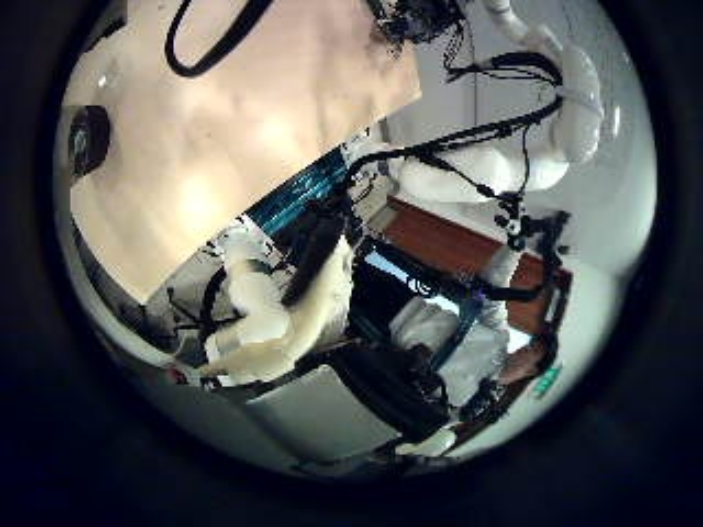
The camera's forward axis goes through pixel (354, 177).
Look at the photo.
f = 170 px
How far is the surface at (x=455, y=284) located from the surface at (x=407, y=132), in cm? Best guess: 120 cm.
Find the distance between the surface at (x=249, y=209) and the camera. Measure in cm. Around 38 cm.
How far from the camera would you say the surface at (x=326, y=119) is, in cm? That's 40 cm.
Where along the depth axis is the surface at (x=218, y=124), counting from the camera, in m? That's 0.25 m.
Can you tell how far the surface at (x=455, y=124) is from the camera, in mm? Around 1014 mm.
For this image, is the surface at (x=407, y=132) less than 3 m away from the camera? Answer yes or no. Yes.
